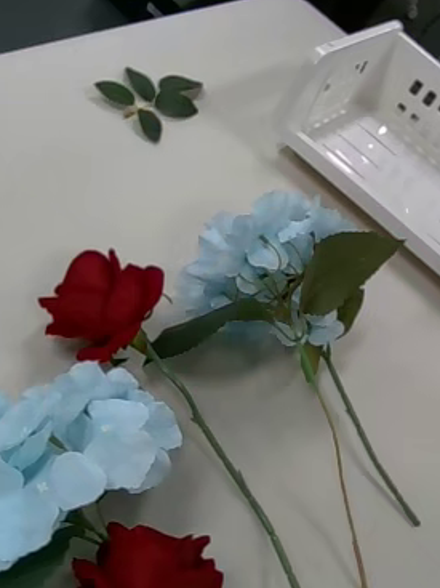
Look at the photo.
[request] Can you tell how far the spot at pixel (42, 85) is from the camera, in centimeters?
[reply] 68.0
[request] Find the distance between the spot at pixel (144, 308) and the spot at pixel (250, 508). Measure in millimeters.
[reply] 168
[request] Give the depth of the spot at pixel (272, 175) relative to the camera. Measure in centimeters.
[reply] 74.3
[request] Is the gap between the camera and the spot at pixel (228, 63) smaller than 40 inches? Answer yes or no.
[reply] yes
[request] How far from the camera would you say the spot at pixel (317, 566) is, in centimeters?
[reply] 45.0
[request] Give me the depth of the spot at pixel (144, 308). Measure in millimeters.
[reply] 459
